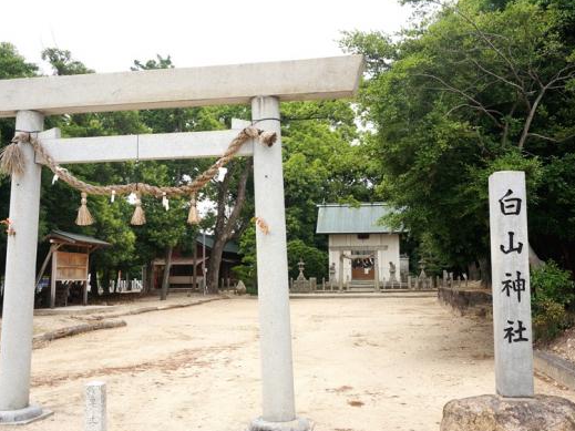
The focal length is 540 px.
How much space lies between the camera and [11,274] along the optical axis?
6.55 meters

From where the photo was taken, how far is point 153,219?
2849 centimetres

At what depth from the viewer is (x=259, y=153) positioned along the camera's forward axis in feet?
20.1

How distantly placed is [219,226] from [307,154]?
7.43 m

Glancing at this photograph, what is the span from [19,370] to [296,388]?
4056 millimetres

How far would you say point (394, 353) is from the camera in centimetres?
1176

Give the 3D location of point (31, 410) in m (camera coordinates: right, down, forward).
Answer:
(-3.06, 2.33, 6.49)

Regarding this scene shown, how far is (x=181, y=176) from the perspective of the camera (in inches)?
1266

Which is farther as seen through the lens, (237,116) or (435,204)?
(237,116)

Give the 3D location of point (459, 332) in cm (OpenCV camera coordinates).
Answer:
(460, 314, 1457)

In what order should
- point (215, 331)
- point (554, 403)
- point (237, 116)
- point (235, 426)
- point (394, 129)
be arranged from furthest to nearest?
point (237, 116) → point (215, 331) → point (394, 129) → point (235, 426) → point (554, 403)

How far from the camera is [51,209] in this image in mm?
20678

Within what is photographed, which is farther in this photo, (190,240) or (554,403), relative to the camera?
(190,240)

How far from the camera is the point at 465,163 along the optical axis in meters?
11.0

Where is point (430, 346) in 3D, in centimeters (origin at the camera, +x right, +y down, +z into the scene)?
(332, 304, 1263)

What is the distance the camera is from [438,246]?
17.7 m

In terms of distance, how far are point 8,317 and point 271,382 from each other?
10.8 ft

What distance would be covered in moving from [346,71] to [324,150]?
2386cm

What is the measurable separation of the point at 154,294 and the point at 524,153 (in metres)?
27.9

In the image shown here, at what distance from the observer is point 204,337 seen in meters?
14.2

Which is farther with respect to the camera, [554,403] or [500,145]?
[500,145]

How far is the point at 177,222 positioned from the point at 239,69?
2399cm

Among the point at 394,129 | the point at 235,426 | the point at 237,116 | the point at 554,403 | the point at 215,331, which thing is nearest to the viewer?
the point at 554,403
